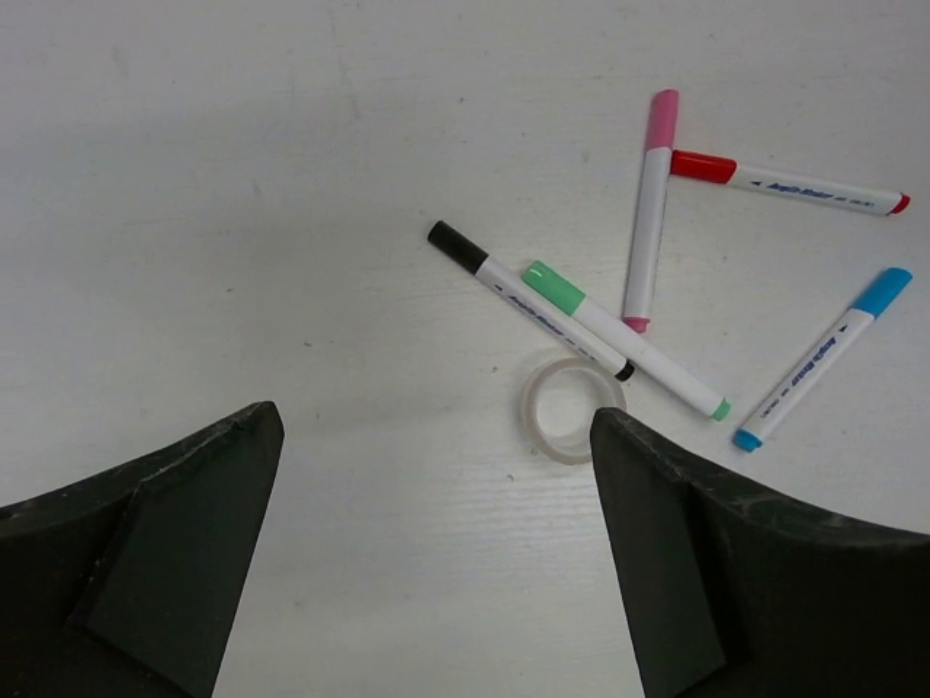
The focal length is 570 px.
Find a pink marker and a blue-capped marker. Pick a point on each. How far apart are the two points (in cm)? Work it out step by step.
Pink marker: at (660, 138), depth ≈ 28.5 cm
Blue-capped marker: at (892, 279), depth ≈ 28.8 cm
Gap in the image plane ≈ 14.0 cm
Depth gap = 28.8 - 28.5 = 0.3 cm
Total distance = √(gap in the image plane² + depth gap²) = √(14.0² + 0.3²) = 14.0 cm
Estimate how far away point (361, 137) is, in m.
0.287
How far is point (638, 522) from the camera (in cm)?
11.3
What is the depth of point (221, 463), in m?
0.113
